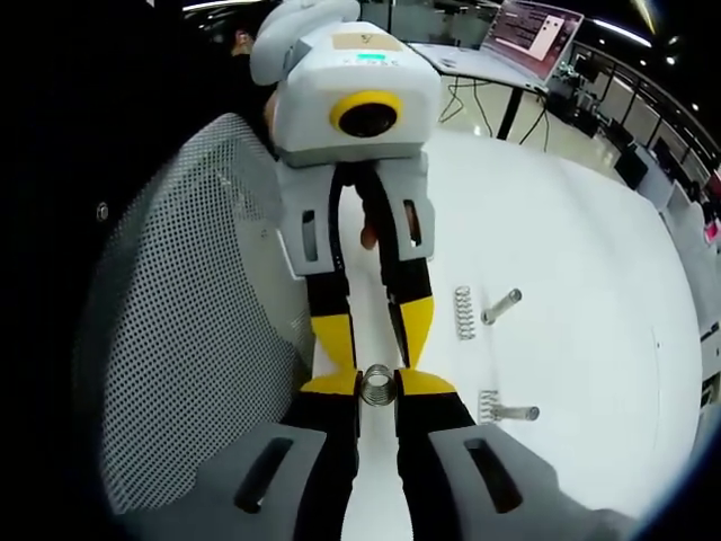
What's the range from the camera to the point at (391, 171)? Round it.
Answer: 5 inches
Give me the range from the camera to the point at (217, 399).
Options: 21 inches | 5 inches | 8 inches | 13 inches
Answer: 5 inches
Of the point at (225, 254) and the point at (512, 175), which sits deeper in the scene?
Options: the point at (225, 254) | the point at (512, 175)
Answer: the point at (512, 175)
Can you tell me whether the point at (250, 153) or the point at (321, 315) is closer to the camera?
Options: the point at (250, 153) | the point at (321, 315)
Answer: the point at (321, 315)
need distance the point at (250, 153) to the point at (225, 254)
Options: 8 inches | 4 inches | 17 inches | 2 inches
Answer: 4 inches
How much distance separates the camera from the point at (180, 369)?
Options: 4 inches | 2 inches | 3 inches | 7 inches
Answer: 4 inches
